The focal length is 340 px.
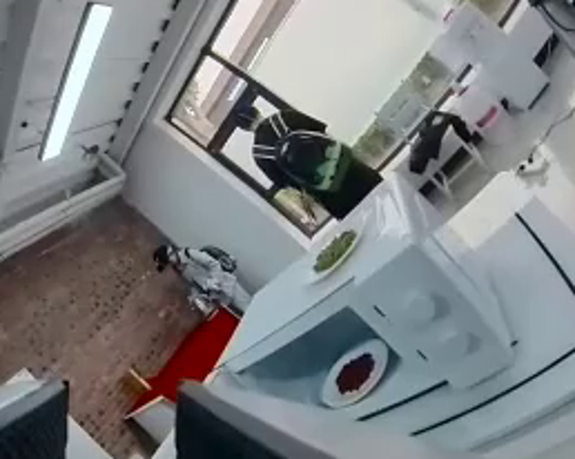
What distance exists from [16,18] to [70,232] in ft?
7.961

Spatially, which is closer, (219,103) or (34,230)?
(34,230)

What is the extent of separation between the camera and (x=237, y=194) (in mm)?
3792

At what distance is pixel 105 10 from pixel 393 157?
288.2cm

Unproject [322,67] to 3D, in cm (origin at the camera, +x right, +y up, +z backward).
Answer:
(42.0, 156.2, -337.0)

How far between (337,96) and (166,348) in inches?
118.46

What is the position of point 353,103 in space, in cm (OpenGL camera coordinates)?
(69.4, 121.0, -346.9)

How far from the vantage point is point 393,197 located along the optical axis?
60.9 centimetres

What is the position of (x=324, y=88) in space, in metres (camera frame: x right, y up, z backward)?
(0.426, 1.380, -3.441)

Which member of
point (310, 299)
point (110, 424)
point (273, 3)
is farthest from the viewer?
point (273, 3)

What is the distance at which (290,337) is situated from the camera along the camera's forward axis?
59.0 centimetres

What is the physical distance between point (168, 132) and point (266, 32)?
151.6cm

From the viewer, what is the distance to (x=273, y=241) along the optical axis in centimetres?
393.6

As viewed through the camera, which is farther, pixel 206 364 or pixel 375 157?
pixel 375 157

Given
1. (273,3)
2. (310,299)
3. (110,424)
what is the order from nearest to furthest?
1. (310,299)
2. (110,424)
3. (273,3)

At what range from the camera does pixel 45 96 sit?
203.5 cm

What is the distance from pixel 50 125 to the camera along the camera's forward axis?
1.811m

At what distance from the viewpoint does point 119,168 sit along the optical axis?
145.45 inches

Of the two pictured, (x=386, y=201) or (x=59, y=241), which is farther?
(x=59, y=241)

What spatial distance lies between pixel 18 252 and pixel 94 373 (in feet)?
4.670

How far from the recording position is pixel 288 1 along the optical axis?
313.4cm

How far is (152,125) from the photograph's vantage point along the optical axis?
3.602 m

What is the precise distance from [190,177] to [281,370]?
131.78 inches
